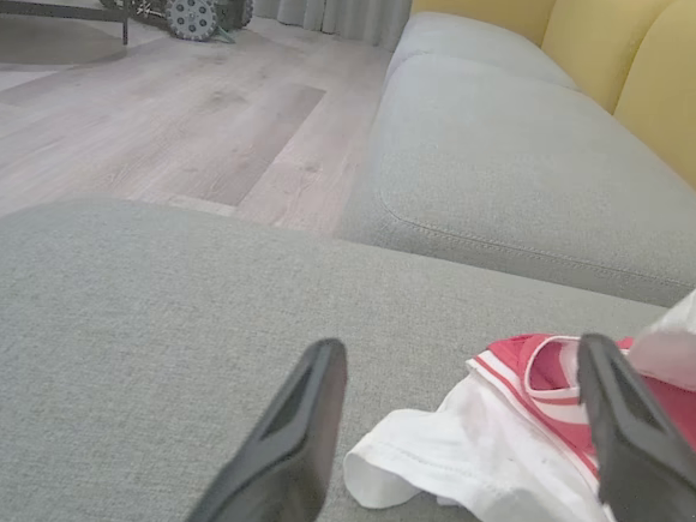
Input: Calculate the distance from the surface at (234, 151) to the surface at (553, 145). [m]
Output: Roughly 0.952 m.
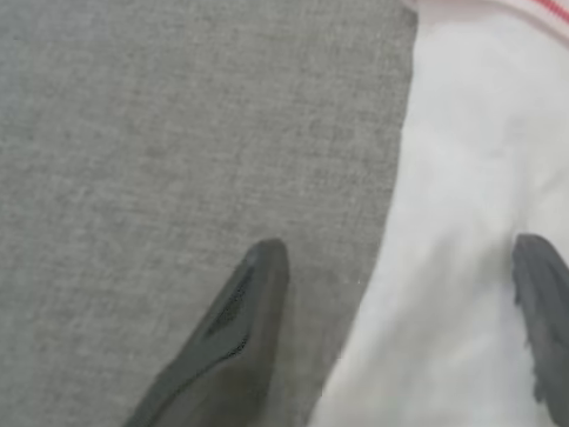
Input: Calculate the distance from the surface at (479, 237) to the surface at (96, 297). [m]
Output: Roughly 0.068 m.
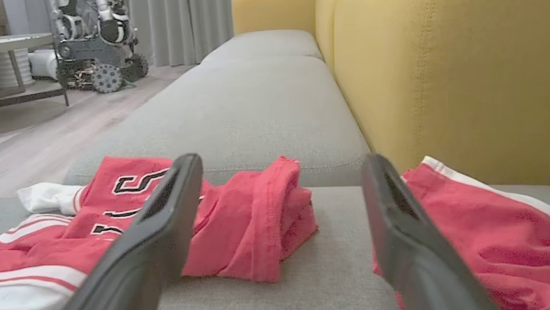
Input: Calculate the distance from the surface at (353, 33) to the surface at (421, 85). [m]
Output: Roughly 0.524 m.
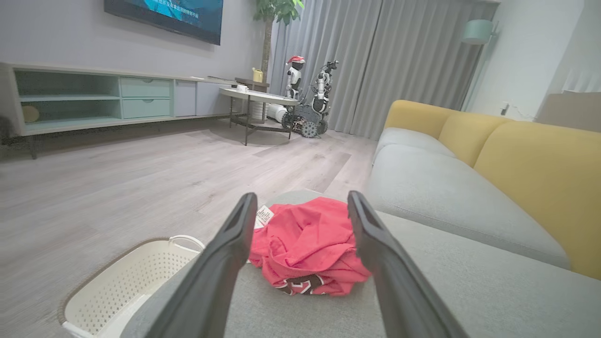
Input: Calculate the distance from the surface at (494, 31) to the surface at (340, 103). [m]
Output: Roughly 2.030 m.
